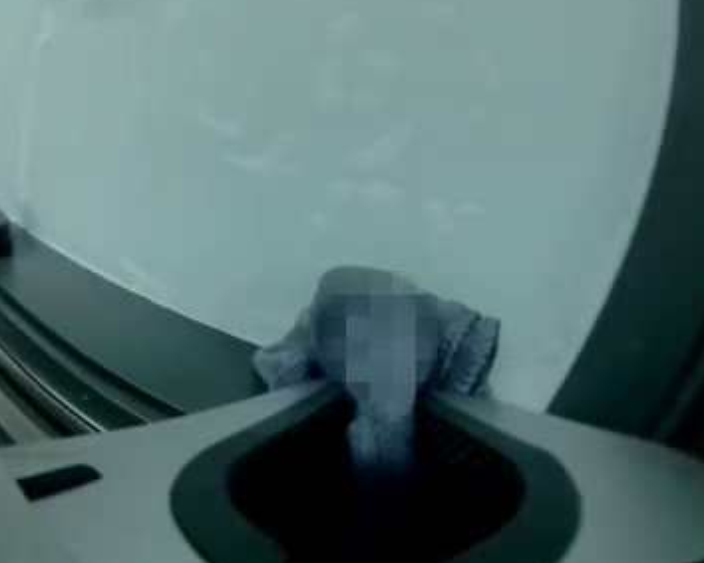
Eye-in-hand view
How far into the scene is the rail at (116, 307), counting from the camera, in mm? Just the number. 141
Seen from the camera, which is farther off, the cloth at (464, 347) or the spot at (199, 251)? spot at (199, 251)
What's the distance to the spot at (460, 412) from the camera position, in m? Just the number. 0.069
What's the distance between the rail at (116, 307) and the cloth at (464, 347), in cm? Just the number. 16.8
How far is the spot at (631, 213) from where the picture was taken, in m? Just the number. 0.095
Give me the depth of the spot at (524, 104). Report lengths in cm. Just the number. 9.0
